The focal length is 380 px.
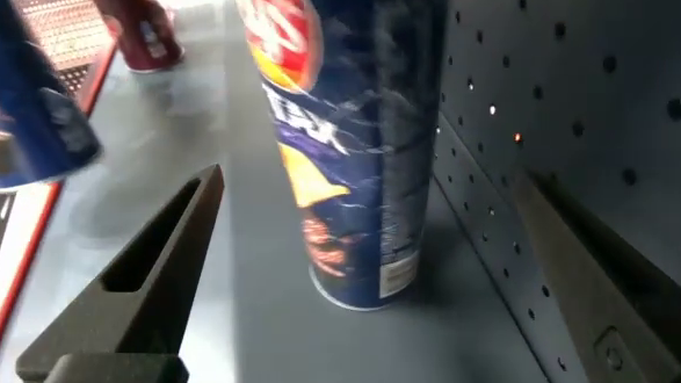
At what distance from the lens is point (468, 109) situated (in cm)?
20.8

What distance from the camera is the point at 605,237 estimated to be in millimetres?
88

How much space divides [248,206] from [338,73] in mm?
201

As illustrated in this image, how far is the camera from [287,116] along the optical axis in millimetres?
135

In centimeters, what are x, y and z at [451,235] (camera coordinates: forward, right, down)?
(25.5, 7.5, 2.9)

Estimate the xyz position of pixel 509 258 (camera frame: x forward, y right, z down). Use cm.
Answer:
(20.8, 9.4, 3.7)

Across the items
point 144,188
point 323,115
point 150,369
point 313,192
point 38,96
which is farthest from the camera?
point 144,188

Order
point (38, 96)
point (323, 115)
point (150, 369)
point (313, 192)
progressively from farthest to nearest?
point (38, 96)
point (313, 192)
point (323, 115)
point (150, 369)

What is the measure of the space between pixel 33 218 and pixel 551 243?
36.0 cm

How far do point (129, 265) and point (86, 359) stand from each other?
25 mm

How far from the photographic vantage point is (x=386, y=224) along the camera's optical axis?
0.522 ft

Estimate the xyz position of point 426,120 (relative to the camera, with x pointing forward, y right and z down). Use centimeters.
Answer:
(12.7, 2.9, -2.4)

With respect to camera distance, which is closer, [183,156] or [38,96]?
[38,96]

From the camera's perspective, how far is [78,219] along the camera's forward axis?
0.297 meters

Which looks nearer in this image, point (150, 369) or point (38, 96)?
point (150, 369)

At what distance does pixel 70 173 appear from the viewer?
9.87 inches

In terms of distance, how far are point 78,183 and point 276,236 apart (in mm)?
191

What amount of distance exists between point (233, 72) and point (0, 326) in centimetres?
29.6

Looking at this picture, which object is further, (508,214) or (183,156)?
(183,156)

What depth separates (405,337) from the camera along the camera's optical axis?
8.51 inches

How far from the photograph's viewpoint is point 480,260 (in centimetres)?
24.2

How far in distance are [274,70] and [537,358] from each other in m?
0.199

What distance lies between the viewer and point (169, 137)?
13.92 inches
